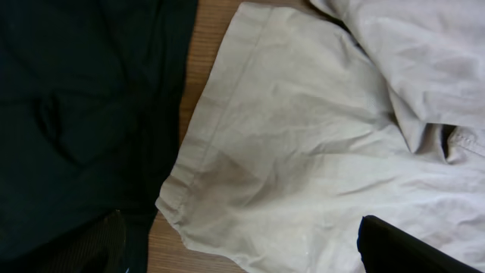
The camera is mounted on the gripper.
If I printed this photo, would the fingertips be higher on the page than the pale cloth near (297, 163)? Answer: No.
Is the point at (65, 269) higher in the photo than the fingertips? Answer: No.
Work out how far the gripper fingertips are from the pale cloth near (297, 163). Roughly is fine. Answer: Approximately 0.17 metres.
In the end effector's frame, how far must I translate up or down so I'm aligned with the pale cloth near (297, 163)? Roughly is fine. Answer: Down 0.07 metres.
